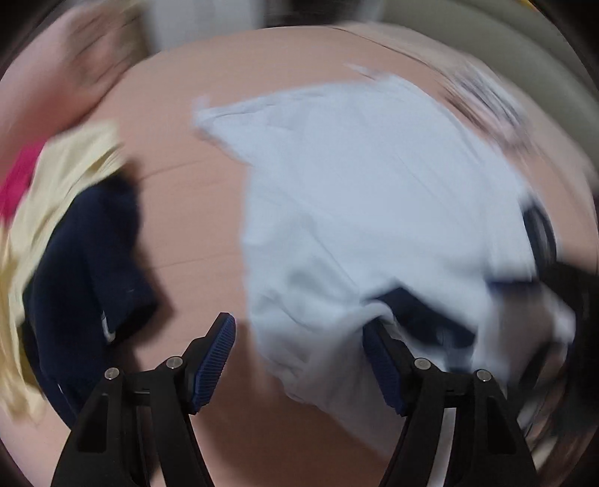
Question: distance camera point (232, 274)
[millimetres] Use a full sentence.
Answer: Point (232, 274) has a depth from the camera of 155 millimetres.

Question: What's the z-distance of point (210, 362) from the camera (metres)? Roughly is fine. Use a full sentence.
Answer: Point (210, 362) has a depth from the camera of 0.08 metres.

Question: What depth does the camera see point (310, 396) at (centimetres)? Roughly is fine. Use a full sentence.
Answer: In camera coordinates, point (310, 396) has a depth of 12 centimetres.

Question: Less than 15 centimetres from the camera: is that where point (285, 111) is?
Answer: no

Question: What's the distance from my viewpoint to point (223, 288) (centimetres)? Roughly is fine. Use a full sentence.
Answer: The range from the camera to point (223, 288) is 15 centimetres.

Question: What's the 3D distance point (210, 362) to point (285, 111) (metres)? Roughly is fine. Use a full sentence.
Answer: Between point (210, 362) and point (285, 111), the distance is 0.27 metres.

